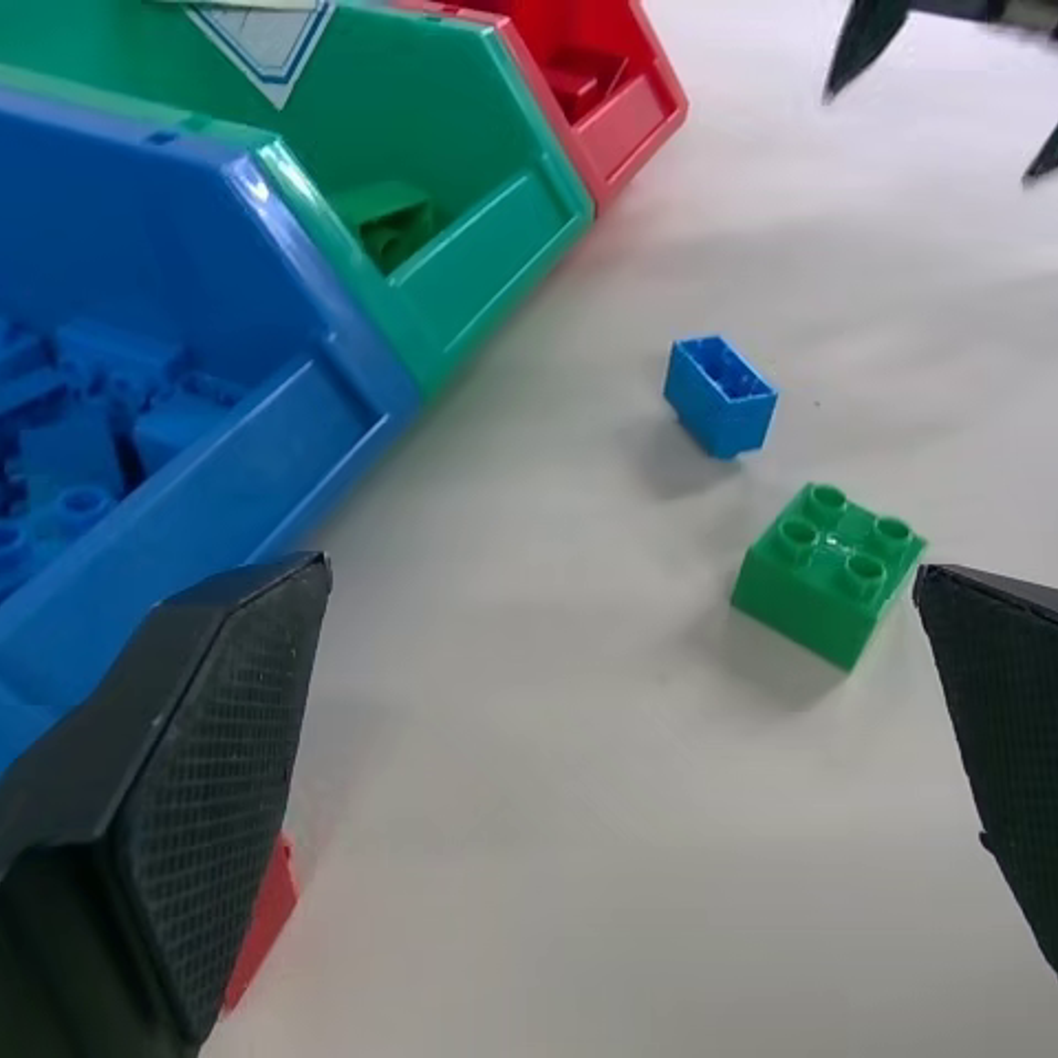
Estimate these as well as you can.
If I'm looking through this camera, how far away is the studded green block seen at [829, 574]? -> ~19.3 cm
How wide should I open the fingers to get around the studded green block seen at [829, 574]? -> ~3.0 cm
